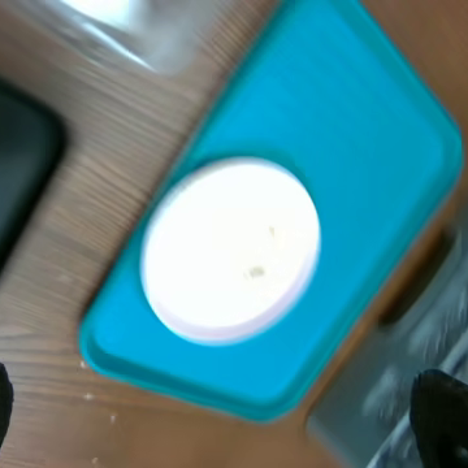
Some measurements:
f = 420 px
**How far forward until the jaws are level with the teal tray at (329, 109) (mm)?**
Projected onto the approach axis, the distance from the fingertips to the teal tray comes to 357 mm.

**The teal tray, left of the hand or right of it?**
To center on the teal tray, the arm must translate right.

